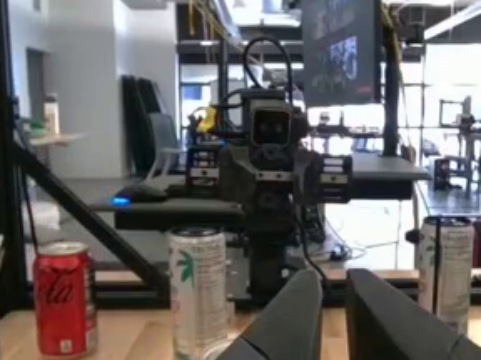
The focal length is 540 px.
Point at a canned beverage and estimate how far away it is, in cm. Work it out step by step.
Position in the image: (65, 312)
Edges: (60, 242), (69, 357)
Apparent size = sqrt((69 - 60)^2 + (357 - 242)^2) = 115 px
True size: about 12.7 cm
Depth = focal length * true size / apparent size = 540 * 12.7 / 115 = 59.6 cm
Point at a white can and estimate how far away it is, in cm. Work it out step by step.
Position in the image: (445, 274)
Edges: (420, 274), (470, 276)
Apparent size = sqrt((470 - 420)^2 + (276 - 274)^2) = 50 px
True size: about 4.8 cm
Depth = focal length * true size / apparent size = 540 * 4.8 / 50 = 51.8 cm
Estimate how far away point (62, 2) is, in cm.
501.3
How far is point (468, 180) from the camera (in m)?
4.867
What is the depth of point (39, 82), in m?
4.978
